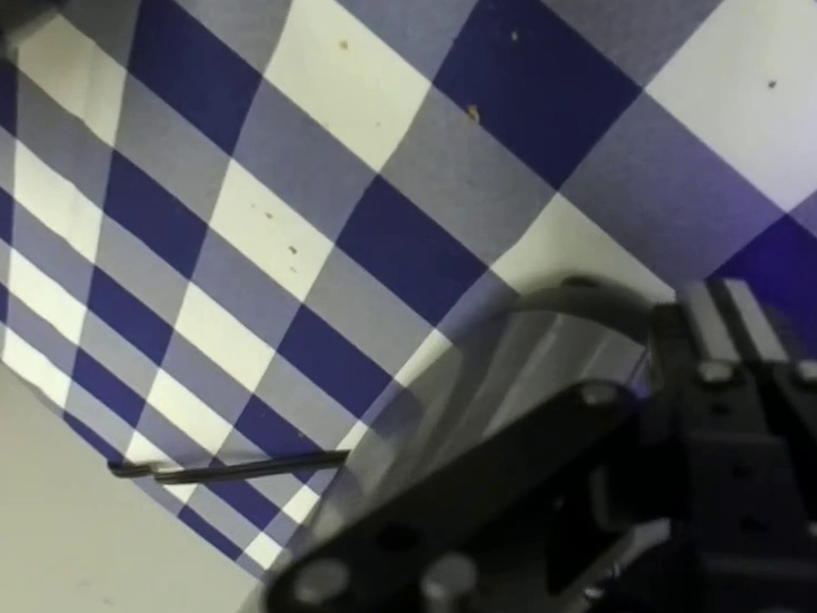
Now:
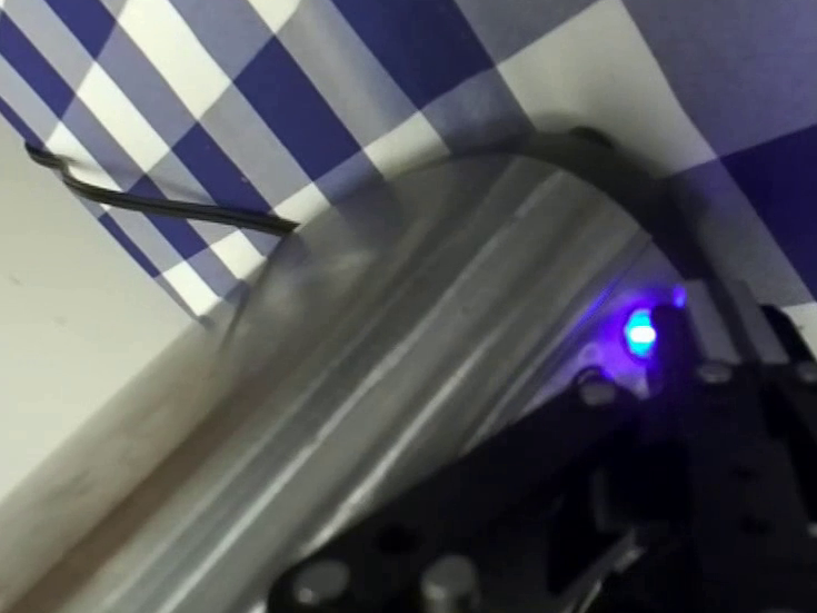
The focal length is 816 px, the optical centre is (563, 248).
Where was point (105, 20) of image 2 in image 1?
[164, 330]
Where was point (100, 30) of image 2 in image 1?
[161, 340]
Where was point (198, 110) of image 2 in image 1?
[252, 384]
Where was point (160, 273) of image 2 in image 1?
[242, 551]
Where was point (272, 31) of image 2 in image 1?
[300, 301]
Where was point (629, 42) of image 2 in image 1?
[584, 222]
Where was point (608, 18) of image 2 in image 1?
[562, 209]
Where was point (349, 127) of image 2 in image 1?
[378, 361]
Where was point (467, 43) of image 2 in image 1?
[462, 257]
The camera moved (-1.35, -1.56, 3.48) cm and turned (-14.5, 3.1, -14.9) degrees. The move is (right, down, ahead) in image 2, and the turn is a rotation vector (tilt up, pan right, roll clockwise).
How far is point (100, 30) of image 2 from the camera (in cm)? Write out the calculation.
Match in image 1: (161, 340)
Lens distortion: small
Without the rotation = (161, 340) rotated by (14.5, -3.1, 14.9) degrees = (113, 16)
Shift in y = 16 − 30 = -14 px
Pixels from centre = 16 − 248 = -232 px
Depth = (focal length × move down − pixels from centre × move ahead) ÷ shift = (816 × (-1.56) − (-232) × 3.48) ÷ (-14) = (-1272.96 − (-807.36)) ÷ (-14) = -465.6 ÷ (-14) = 33.3 cm
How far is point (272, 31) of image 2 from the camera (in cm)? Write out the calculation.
Match in image 1: (300, 301)
Lens distortion: small
Without the rotation = (300, 301) rotated by (14.5, -3.1, 14.9) degrees = (265, 14)
Shift in y = 14 − 31 = -17 px
Pixels from centre = 14 − 248 = -234 px
Depth = (focal length × move down − pixels from centre × move ahead) ÷ shift = (816 × (-1.56) − (-234) × 3.48) ÷ (-17) = (-1272.96 − (-814.32)) ÷ (-17) = -458.64 ÷ (-17) = 27.0 cm
